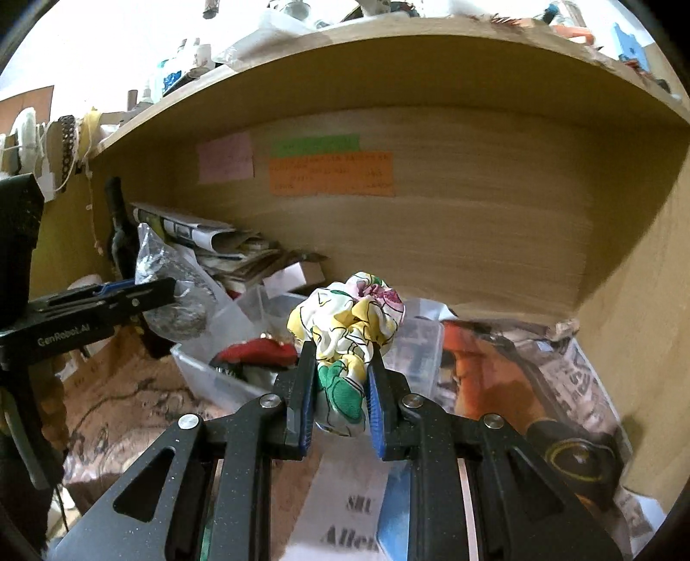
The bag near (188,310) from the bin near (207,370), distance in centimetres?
8.7 cm
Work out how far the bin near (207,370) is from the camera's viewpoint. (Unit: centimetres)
22.2 cm
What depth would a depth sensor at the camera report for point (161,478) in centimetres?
4.7 cm
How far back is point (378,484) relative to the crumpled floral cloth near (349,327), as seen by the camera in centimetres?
6.8 cm
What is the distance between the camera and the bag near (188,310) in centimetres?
16.5 cm
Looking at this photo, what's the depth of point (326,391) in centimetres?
9.8 cm
